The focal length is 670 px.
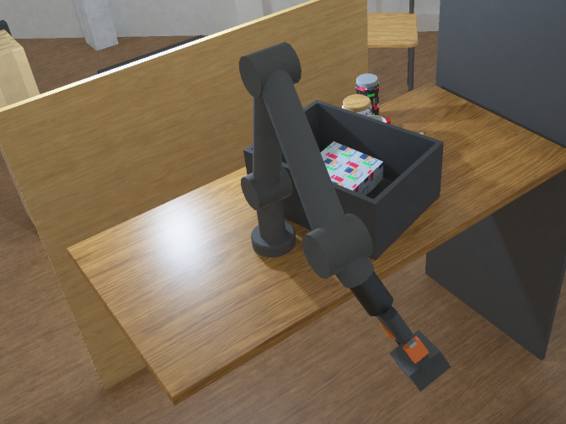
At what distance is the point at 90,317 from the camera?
2315 mm

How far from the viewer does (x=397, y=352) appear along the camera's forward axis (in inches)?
49.56

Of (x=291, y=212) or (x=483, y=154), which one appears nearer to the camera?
(x=291, y=212)

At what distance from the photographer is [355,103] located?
1.907 m

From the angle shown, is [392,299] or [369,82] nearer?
[392,299]

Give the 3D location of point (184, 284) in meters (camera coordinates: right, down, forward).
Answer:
(-0.231, 0.170, 1.582)

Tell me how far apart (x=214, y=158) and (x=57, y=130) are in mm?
549

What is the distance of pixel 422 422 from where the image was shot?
7.466 ft

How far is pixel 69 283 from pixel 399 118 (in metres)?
1.180

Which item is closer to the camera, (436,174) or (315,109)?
(436,174)

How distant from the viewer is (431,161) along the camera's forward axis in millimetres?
1631

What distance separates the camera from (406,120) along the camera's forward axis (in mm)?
2058

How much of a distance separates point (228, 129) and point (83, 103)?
1.681ft

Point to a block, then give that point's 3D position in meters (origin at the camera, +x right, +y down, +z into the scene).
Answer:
[415, 368], at (0.239, 0.282, 1.204)

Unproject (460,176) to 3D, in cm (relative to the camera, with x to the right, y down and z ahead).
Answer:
(48.3, -9.8, 181.2)

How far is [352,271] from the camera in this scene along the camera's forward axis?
1133mm

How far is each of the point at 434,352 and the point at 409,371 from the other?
0.056m

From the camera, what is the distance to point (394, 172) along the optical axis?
5.899 ft
